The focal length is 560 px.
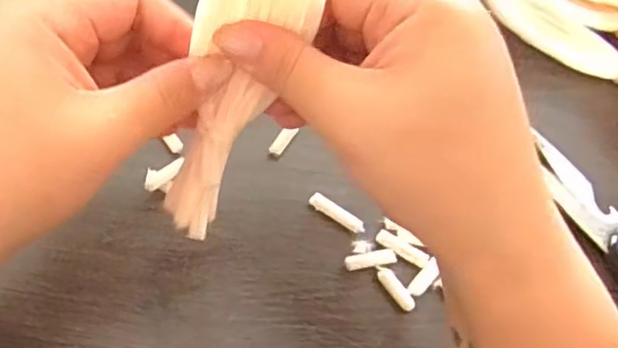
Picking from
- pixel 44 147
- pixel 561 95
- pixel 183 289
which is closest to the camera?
pixel 44 147

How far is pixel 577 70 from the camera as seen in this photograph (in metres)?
0.388

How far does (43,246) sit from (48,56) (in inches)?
5.18

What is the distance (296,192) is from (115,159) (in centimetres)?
14.3

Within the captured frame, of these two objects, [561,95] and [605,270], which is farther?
[561,95]

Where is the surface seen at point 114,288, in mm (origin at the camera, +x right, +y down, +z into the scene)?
(-98, 57, 273)

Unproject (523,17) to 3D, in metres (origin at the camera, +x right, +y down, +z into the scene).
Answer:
(0.134, -0.101, 0.384)

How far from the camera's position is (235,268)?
0.290 meters

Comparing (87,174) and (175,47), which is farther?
(175,47)

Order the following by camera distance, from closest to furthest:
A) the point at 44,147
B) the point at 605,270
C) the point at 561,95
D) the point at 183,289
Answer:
the point at 44,147 < the point at 183,289 < the point at 605,270 < the point at 561,95

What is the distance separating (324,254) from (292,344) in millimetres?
49

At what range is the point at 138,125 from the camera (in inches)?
7.43

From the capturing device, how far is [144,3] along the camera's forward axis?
0.199 meters

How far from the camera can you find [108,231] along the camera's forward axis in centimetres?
28.4

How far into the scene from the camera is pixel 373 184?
0.189 meters

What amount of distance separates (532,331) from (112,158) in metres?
0.146

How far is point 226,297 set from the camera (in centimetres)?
28.3

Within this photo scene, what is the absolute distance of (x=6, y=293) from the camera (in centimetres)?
25.7

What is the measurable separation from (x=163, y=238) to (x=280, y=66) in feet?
0.437

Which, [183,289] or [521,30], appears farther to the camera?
[521,30]

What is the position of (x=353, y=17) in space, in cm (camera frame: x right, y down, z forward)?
(1.5, -5.5, 20.1)

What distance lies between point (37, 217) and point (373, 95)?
117 mm

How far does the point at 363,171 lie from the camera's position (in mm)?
189
